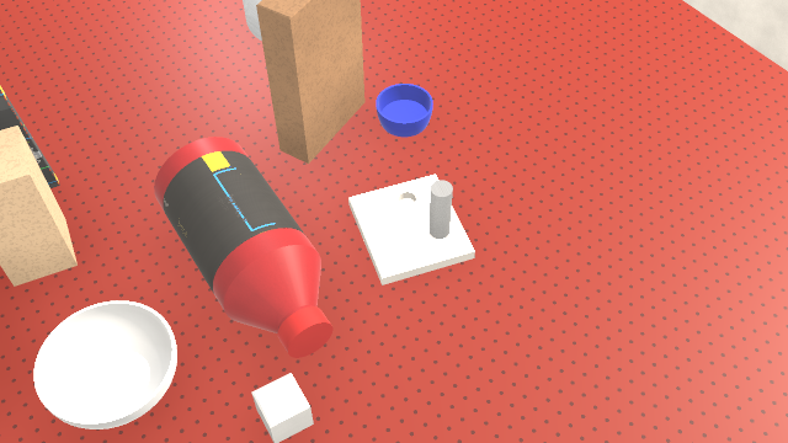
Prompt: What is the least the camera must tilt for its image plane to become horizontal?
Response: 38 degrees

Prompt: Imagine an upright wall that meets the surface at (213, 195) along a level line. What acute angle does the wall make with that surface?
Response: 78 degrees

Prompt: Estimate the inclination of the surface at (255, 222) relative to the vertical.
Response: 82 degrees

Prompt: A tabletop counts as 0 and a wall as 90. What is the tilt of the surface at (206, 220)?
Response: 34 degrees

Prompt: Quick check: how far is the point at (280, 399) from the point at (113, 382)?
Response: 110 millimetres

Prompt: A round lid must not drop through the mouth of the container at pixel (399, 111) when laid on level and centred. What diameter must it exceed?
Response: 40 millimetres

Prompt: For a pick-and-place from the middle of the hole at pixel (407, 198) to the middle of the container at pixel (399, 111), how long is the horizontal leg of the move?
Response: 87 millimetres

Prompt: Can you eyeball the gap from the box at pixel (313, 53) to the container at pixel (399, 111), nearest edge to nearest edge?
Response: 14 millimetres

